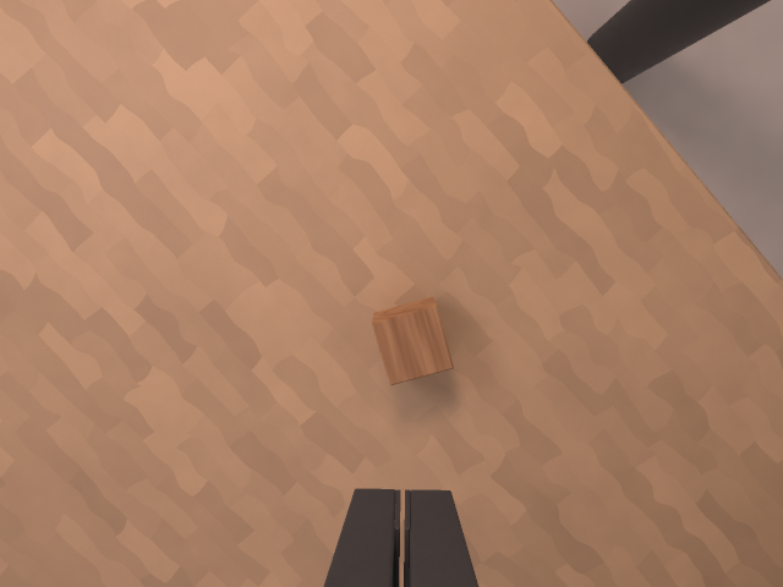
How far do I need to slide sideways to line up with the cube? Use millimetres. 4 to the right
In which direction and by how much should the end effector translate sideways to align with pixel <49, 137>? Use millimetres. 240 to the left
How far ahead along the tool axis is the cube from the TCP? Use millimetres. 281
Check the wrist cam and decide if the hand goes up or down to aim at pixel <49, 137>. up
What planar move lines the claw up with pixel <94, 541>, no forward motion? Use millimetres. 226 to the left; 170 down
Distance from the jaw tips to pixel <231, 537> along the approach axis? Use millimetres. 325
